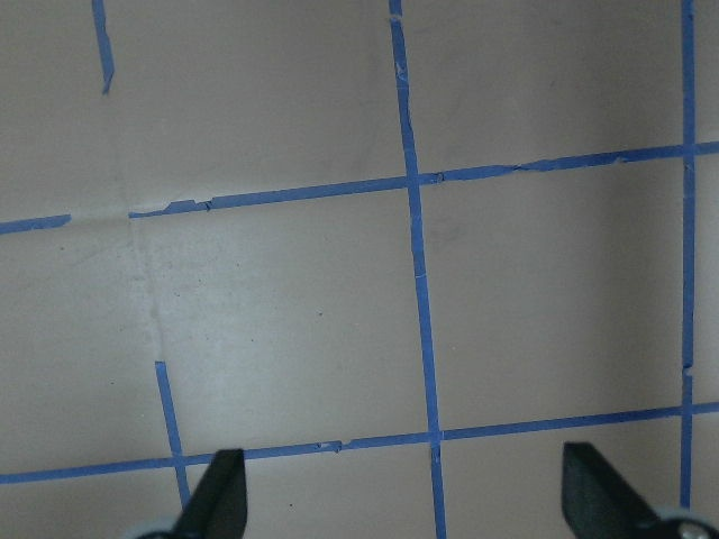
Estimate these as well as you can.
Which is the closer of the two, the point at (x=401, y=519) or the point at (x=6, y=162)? The point at (x=6, y=162).
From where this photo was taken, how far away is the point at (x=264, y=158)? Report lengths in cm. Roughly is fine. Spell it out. Forty-five centimetres.
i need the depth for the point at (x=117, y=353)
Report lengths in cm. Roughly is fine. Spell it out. Forty-eight centimetres.
